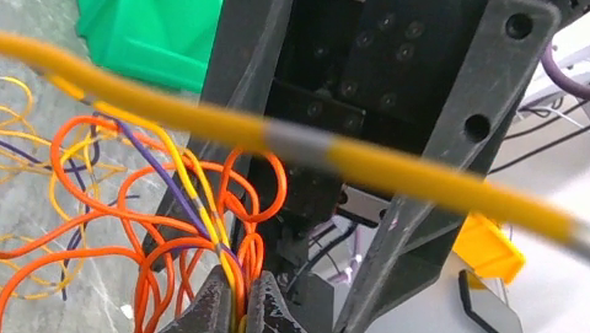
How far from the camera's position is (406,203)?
0.16 metres

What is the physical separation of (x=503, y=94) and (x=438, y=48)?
30mm

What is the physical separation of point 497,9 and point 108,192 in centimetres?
30.8

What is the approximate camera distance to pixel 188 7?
53.8cm

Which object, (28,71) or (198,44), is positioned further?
(198,44)

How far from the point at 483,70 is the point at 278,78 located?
0.07 meters

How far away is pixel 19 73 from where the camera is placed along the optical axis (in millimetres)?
391

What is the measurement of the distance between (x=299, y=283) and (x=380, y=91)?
13.35 inches

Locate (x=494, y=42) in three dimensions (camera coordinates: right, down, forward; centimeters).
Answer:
(6.1, -3.7, 16.9)

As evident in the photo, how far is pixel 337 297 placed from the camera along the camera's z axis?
53.8cm

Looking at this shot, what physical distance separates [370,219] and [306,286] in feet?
0.98

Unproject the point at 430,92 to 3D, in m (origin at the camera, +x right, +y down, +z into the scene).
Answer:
(0.046, -0.025, 0.188)

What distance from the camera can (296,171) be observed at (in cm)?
21.6

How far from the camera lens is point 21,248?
0.31 m

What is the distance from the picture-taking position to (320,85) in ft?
0.68

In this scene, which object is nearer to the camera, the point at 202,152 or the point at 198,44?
the point at 202,152

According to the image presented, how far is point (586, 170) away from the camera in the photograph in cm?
86.9

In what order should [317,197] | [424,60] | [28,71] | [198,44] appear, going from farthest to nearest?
[198,44]
[28,71]
[317,197]
[424,60]

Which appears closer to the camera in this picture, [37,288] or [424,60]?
[424,60]

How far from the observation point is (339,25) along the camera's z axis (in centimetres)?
20.1

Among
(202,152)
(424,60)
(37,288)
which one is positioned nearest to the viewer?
(202,152)

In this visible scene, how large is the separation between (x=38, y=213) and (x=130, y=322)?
9.5 centimetres

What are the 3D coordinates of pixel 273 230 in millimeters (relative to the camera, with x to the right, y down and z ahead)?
(-20, 60, 489)
